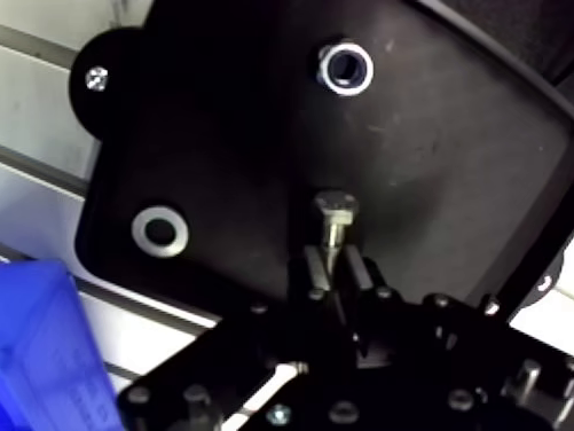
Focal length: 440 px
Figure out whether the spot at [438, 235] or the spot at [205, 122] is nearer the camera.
spot at [205, 122]
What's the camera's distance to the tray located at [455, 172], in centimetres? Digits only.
17.2
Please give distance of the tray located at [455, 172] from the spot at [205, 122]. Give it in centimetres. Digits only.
10.2
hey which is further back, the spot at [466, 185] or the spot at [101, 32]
spot at [466, 185]
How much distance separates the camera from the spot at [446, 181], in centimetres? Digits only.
17.3
